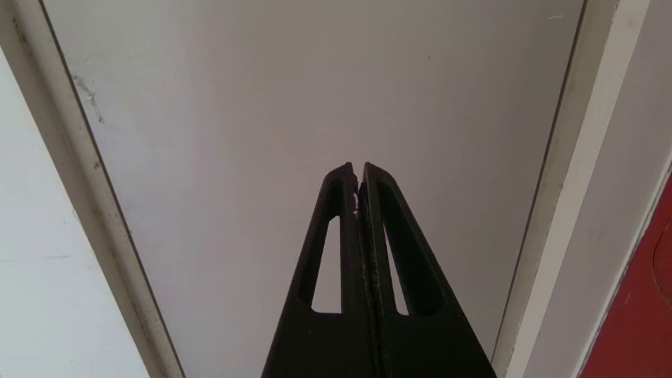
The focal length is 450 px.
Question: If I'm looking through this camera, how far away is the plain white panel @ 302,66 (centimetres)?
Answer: 48.4

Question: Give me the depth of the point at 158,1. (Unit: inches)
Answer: 17.2

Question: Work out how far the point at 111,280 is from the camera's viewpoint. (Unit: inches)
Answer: 23.7

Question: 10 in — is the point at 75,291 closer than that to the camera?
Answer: no

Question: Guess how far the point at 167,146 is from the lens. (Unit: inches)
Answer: 20.5

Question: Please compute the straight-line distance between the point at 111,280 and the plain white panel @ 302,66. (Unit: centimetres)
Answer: 38.8

